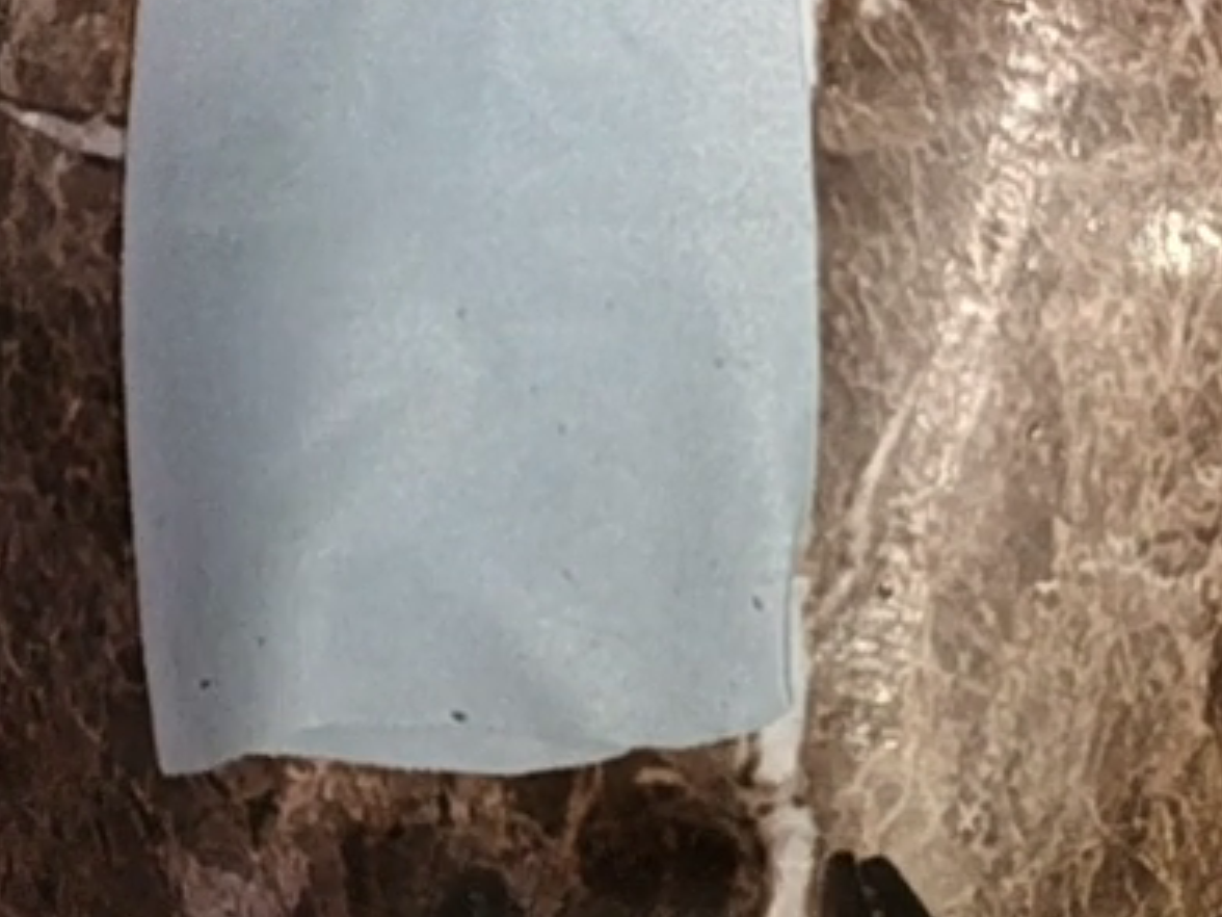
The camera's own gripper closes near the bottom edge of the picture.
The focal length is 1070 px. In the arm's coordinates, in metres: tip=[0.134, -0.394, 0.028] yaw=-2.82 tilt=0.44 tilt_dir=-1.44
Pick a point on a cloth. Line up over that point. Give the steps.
Cloth: pixel (475, 244)
Where the gripper would land: (664, 830)
Offset right in the image ≈ -0.017 m
Offset up in the image ≈ 0.065 m
Image right, in the arm's axes = (cos(yaw), sin(yaw)) = (cos(-2.82), sin(-2.82)) = (-0.949, -0.316)
Image up, in the arm's axes = (-sin(yaw), cos(yaw)) = (0.316, -0.949)
Move = offset right × image right + offset up × image up = -0.017 × (-0.949, -0.316) + 0.065 × (0.316, -0.949) = (0.037, -0.056) m
Target = tip + move = (0.134, -0.394) + (0.037, -0.056) = (0.171, -0.450) m
Length of the move = √(0.037² + (-0.056)²) = 0.067 m
Lined up to begin with (within 0.02 m)? 0.067 ≥ 0.02, so no
